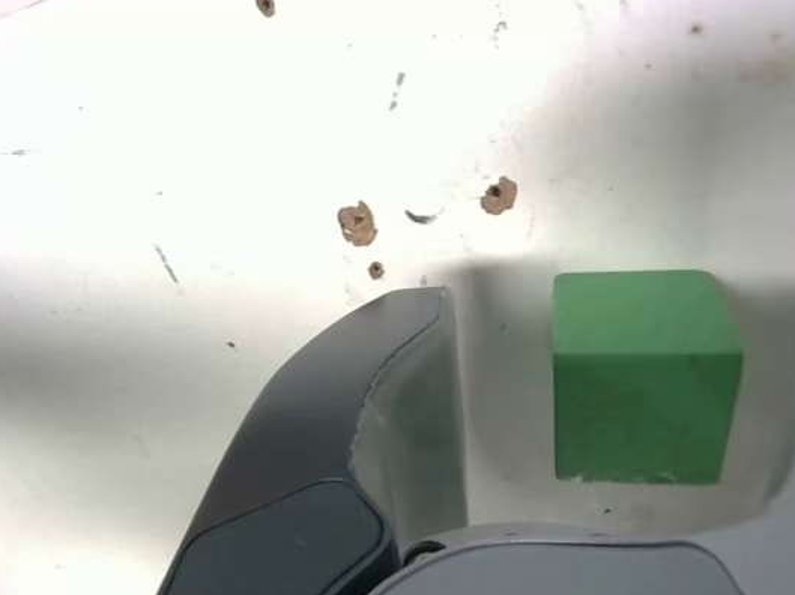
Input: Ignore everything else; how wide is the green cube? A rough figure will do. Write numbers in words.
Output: four centimetres
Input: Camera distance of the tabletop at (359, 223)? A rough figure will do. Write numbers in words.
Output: sixteen centimetres
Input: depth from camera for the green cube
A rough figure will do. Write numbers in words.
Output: thirteen centimetres
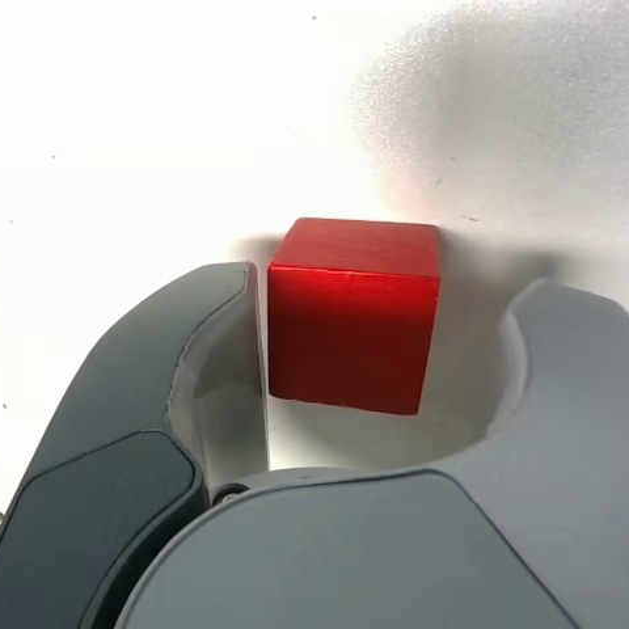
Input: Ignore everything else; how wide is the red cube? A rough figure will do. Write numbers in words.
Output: four centimetres
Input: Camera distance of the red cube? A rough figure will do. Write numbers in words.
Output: twelve centimetres
